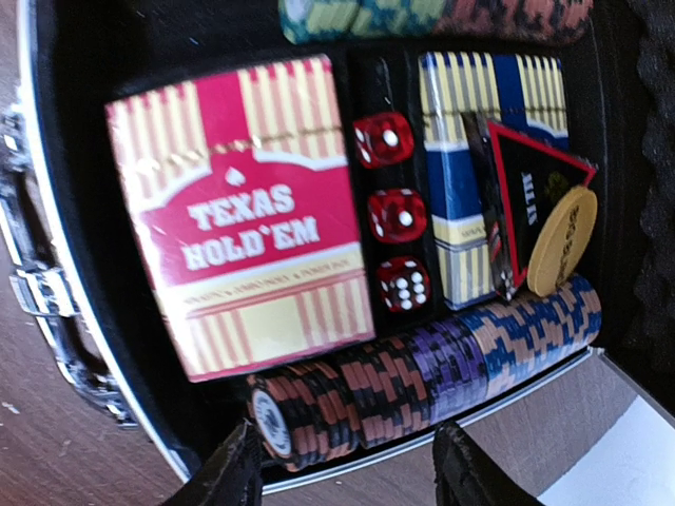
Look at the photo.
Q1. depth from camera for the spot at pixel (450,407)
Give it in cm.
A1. 12

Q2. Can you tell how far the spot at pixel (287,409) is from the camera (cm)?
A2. 11

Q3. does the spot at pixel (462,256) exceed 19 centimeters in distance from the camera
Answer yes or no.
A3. No.

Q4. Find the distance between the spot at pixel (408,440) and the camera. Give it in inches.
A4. 5

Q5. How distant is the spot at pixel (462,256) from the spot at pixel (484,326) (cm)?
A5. 3

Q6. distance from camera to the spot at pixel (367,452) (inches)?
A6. 5

